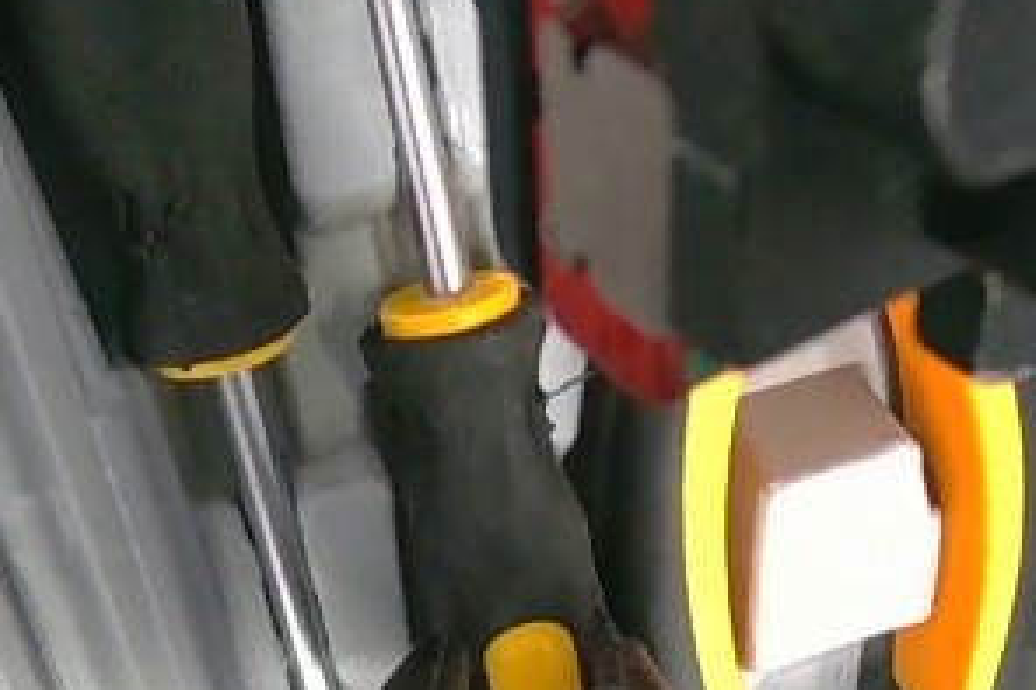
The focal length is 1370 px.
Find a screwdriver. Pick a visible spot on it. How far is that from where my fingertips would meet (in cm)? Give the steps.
Where the fingertips would meet: pixel (504, 671), depth ≈ 14.9 cm
Screwdriver: pixel (498, 555), depth ≈ 13.9 cm
Forward = object depth − fingertip depth = 13.9 − 14.9 = -1.0 cm
Right of the fingertips ≈ 0.0 cm
Down from the fingertips ≈ -1.3 cm
Total distance = √(forward² + right² + down²) = √((-1.0)² + 0.0² + (-1.3)²) = 1.6 cm
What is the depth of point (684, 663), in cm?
15.4
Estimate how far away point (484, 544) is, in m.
0.138
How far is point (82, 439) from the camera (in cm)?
12.3
